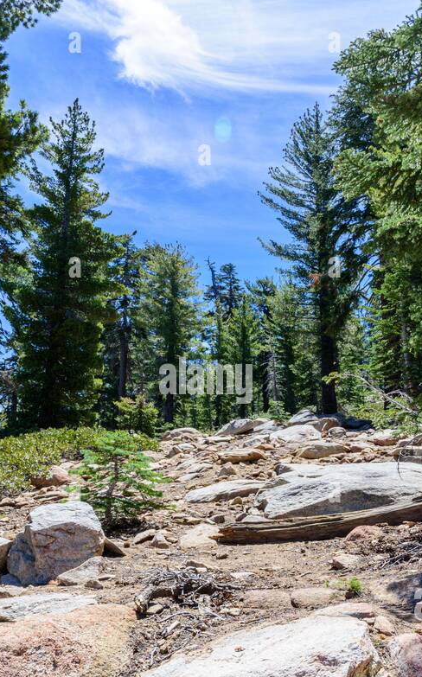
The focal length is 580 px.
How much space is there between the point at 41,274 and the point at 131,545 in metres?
15.9

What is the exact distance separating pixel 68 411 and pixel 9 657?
56.7ft

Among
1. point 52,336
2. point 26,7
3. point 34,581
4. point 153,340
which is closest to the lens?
point 34,581

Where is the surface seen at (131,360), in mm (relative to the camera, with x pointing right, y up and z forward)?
(-5151, -1585, 37681)

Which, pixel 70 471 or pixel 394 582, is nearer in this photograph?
pixel 394 582

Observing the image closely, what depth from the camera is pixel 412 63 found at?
5650 mm

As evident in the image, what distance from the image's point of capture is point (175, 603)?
13.3 feet

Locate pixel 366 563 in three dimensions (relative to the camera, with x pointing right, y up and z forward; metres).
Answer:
(1.32, -1.92, 4.73)

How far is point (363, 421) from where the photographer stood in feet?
58.3

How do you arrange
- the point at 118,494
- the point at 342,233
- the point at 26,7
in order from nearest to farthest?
the point at 118,494 < the point at 26,7 < the point at 342,233

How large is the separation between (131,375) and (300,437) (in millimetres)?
27230

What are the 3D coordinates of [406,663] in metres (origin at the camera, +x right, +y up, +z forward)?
(0.99, -1.63, 2.72)

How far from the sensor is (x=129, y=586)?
15.0 feet

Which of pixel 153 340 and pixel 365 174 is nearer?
pixel 365 174

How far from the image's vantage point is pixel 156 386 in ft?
108

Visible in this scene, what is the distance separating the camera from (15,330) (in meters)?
19.1

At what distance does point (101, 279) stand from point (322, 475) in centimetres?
1484

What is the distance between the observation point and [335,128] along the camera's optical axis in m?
23.3

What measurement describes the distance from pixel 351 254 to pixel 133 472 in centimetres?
1758

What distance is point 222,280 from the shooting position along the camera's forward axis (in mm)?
58322

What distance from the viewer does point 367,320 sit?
1787 centimetres

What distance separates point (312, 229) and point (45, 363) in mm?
11898

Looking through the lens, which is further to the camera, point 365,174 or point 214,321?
point 214,321
